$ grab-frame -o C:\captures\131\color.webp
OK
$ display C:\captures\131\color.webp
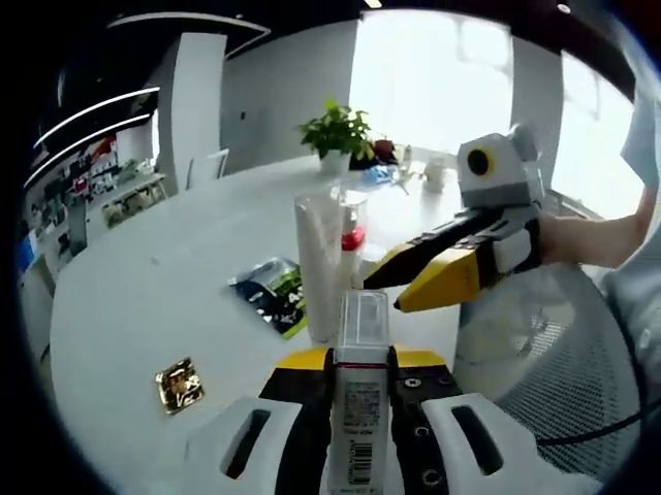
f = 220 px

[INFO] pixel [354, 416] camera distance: 8.4 cm
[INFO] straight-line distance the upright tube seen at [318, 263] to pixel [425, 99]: 236.1 cm
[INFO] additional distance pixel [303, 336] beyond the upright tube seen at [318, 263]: 9.6 cm
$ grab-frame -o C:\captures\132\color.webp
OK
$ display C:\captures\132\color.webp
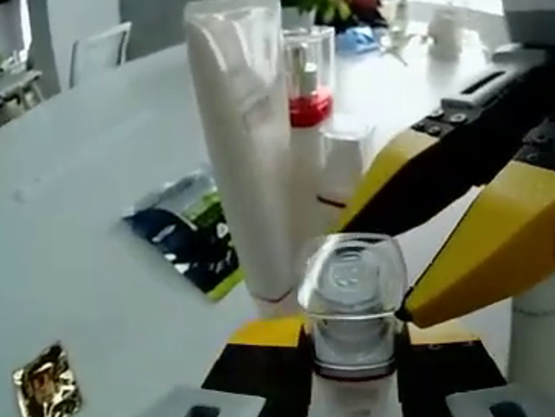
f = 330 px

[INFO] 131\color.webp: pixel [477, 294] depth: 11.4 cm
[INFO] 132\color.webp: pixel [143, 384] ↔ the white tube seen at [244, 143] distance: 16.8 cm
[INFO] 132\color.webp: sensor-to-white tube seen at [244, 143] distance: 12.1 cm
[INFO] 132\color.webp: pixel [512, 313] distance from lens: 17.7 cm
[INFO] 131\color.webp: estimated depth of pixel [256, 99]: 212.8 cm
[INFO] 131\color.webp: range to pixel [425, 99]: 173.1 cm
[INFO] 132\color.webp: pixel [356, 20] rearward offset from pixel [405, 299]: 100.2 cm
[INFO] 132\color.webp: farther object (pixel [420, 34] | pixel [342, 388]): pixel [420, 34]
